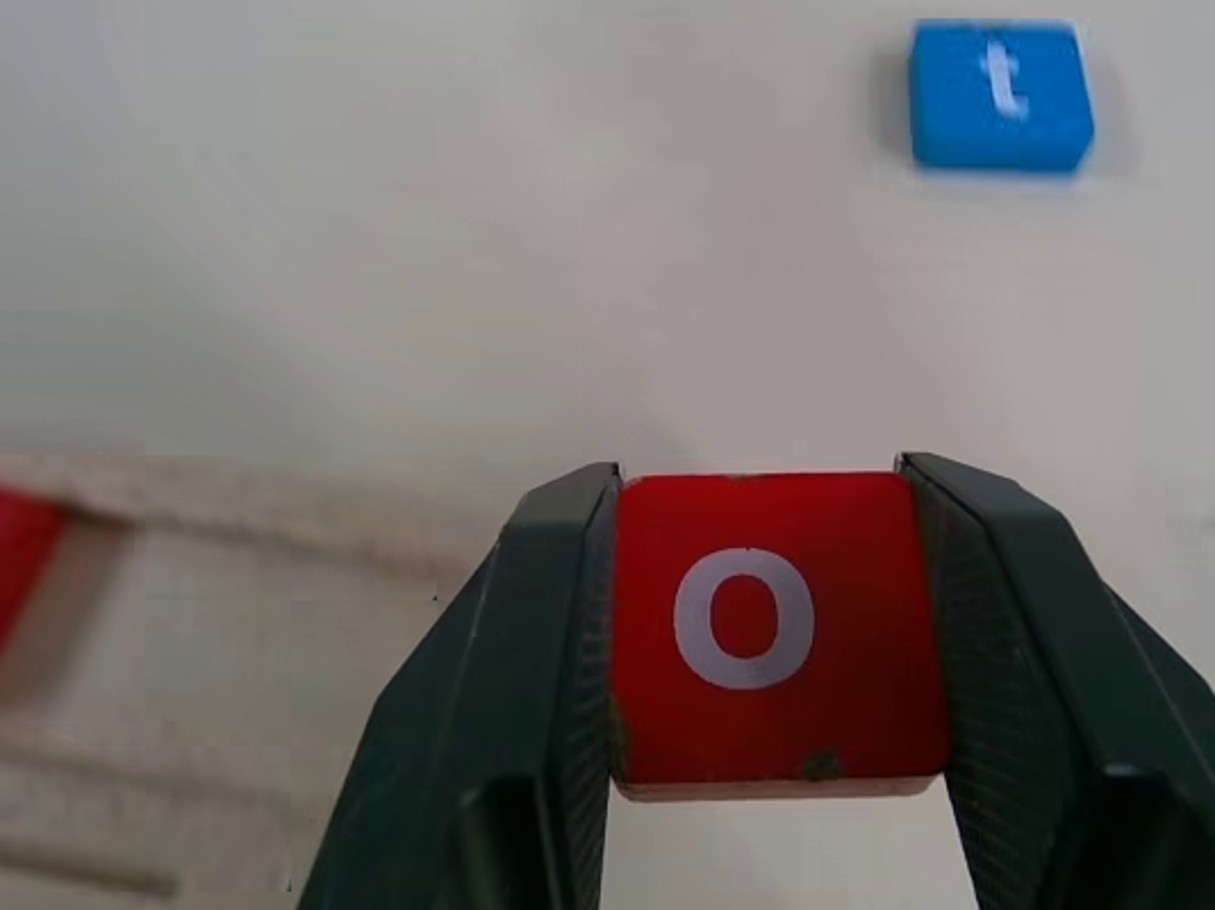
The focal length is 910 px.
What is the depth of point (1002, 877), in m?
0.070
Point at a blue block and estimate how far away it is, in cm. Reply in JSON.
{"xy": [997, 89], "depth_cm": 17.3}
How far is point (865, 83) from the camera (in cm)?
18.7
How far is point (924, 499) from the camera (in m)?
0.095
